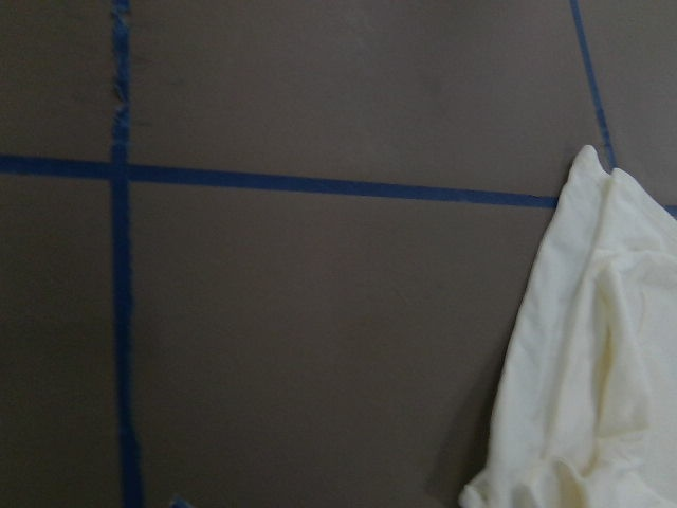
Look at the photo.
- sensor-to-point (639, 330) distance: 0.405m
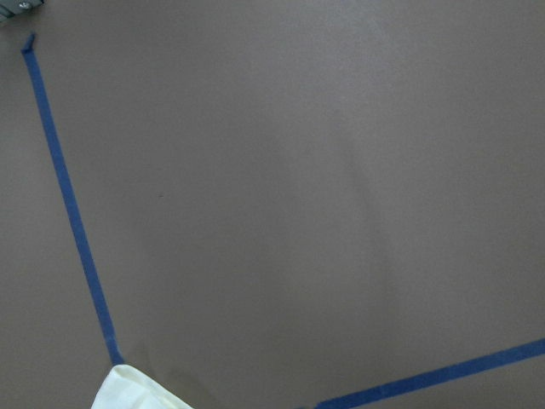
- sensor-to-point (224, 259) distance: 0.300m
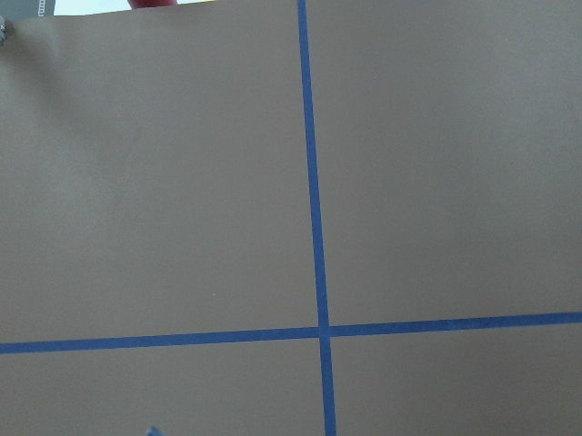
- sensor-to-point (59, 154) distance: 0.471m
